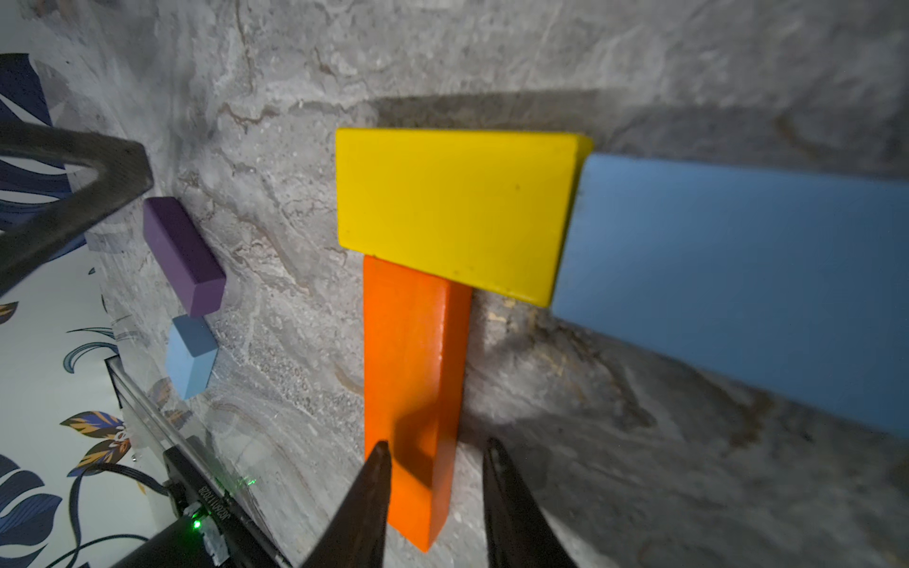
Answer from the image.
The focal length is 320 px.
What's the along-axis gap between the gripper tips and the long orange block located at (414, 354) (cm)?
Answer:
0.6 cm
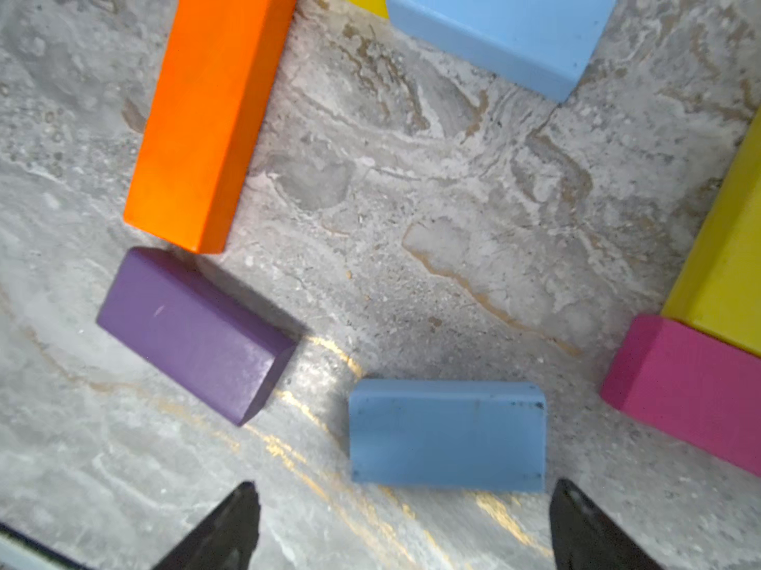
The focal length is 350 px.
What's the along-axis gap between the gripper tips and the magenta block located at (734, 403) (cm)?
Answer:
1.4 cm
